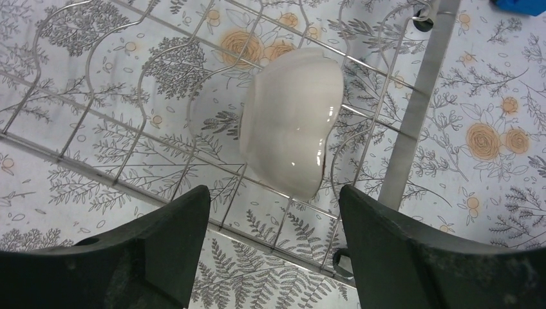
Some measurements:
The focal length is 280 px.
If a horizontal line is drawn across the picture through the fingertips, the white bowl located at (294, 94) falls above it.
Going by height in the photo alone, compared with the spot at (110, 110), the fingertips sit lower.
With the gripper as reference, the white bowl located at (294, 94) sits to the right.
